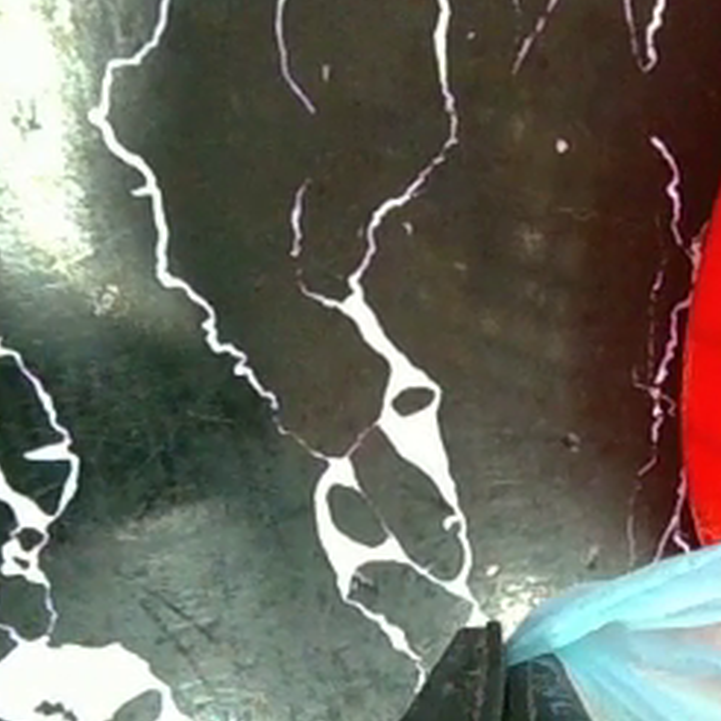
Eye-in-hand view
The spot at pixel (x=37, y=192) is 0.0 centimetres above the table.
